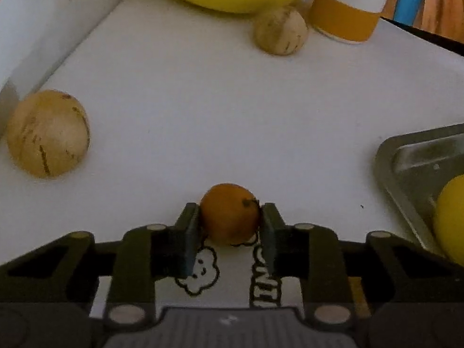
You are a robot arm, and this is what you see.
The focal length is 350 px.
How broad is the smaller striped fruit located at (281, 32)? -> About 5.1 cm.
